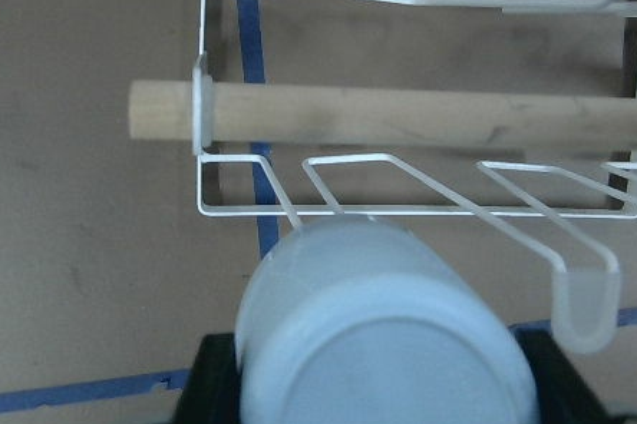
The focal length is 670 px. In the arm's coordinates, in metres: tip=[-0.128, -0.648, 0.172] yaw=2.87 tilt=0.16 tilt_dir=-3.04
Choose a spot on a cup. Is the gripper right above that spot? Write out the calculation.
Cup: pixel (385, 353)
Where the gripper would land: (373, 363)
Error right in the image ≈ -0.006 m
Error up in the image ≈ 0.016 m
Image right, in the arm's axes = (cos(yaw), sin(yaw)) = (cos(2.87), sin(2.87)) = (-0.963, 0.268)
Image up, in the arm's axes = (-sin(yaw), cos(yaw)) = (-0.268, -0.963)
Move = error right · image right + error up · image up = -0.006 · (-0.963, 0.268) + 0.016 · (-0.268, -0.963) = (0.001, -0.017) m
Target = tip + move = (-0.128, -0.648) + (0.001, -0.017) = (-0.127, -0.665) m
Distance to move = √(0.001² + (-0.017)²) = 0.017 m
Lined up (within 0.02 m)? 0.017 < 0.02, so yes
